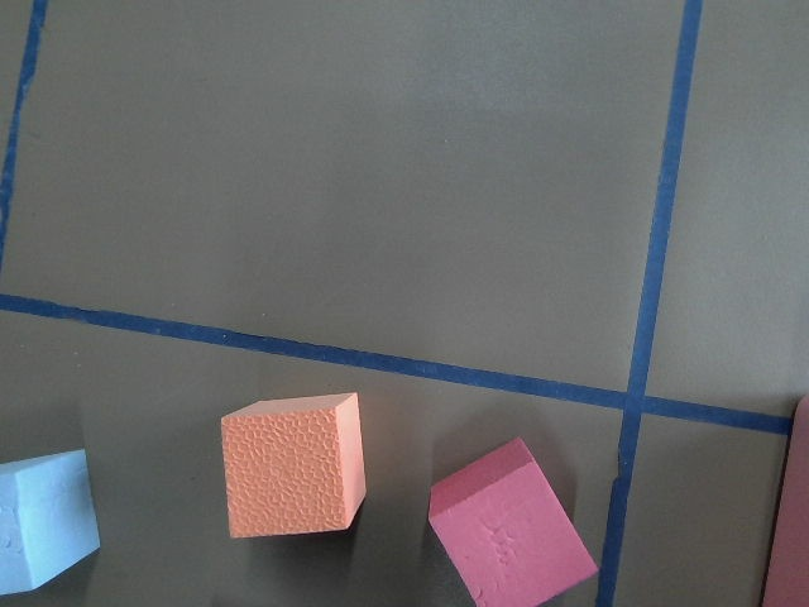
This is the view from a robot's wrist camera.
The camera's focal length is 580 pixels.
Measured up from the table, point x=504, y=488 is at 0.058 m.
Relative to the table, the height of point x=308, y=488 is 0.061 m.
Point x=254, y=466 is 0.061 m above the table.
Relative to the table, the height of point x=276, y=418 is 0.060 m.
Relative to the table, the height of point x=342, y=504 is 0.061 m.
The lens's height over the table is 0.347 m.
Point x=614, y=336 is 0.000 m above the table.
